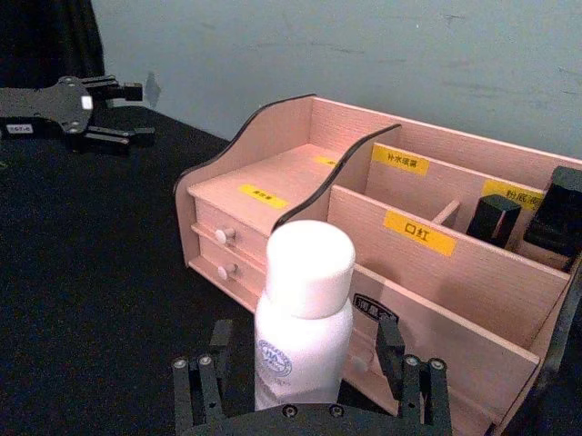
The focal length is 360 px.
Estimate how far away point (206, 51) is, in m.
0.617
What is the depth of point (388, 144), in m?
0.329
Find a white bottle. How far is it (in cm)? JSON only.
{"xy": [304, 318], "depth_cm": 14.0}
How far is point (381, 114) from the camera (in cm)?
34.9
